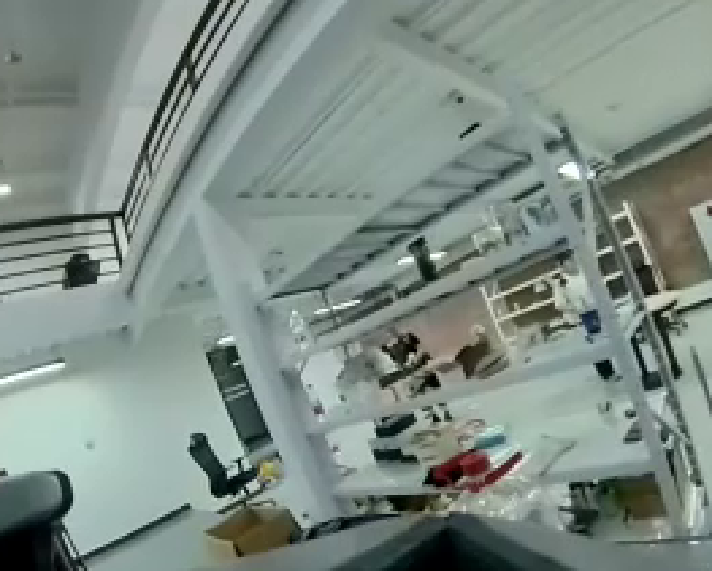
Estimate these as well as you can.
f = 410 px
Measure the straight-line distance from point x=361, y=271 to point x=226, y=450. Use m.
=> ~4.53 metres
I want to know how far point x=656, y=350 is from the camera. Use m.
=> ~1.43 metres
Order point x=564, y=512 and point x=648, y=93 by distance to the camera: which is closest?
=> Point x=564, y=512
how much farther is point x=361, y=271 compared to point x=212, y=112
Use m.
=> ~0.37 metres
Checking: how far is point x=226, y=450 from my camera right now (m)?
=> ~5.92 metres
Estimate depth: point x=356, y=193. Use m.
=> ~4.32 metres
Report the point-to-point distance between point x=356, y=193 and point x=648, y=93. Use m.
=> ~3.36 metres
